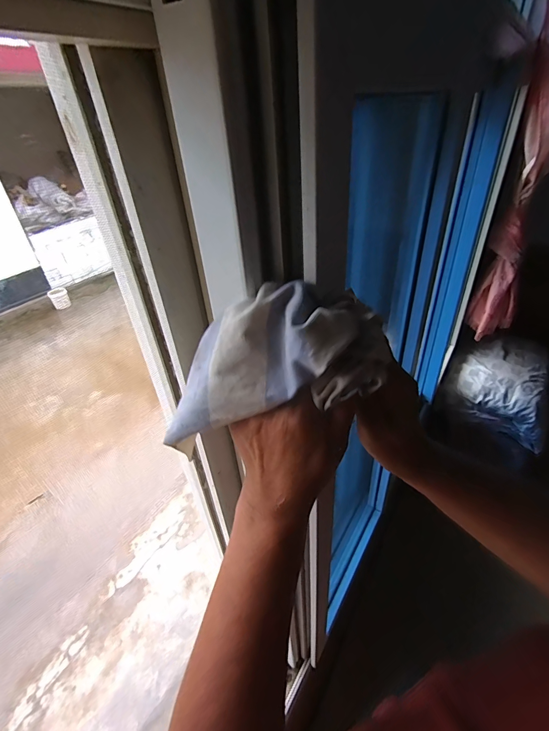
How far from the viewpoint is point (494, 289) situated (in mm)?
1401

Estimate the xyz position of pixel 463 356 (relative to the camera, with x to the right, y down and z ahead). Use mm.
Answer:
(868, -43, 1591)

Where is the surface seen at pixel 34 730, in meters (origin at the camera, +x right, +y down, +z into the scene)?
(-0.979, 1.494, 1.419)

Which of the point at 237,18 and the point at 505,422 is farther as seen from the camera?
the point at 505,422

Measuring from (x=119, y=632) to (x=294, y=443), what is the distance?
201.5 centimetres

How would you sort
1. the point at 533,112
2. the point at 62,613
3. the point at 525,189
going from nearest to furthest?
the point at 533,112, the point at 525,189, the point at 62,613

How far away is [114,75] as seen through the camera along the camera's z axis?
20.9 cm

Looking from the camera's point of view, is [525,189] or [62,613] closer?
[525,189]

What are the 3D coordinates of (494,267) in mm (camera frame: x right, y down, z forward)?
(864, -384, 1367)

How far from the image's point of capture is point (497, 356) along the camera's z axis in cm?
154.3

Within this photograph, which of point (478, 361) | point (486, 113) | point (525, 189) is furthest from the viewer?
point (478, 361)

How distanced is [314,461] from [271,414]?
0.046 metres

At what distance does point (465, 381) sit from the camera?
147.1cm

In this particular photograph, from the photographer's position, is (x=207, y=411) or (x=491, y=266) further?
(x=491, y=266)

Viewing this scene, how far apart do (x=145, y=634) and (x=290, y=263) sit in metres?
2.031

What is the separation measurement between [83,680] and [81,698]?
0.061 meters

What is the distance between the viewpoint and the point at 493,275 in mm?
1380

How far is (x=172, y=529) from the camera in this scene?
6.833 feet

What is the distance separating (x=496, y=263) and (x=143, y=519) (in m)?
2.325

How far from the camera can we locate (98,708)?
4.794 feet

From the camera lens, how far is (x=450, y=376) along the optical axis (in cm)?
152.8

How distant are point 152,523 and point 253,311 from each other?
2294 mm

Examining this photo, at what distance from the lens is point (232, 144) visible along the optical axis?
196 mm
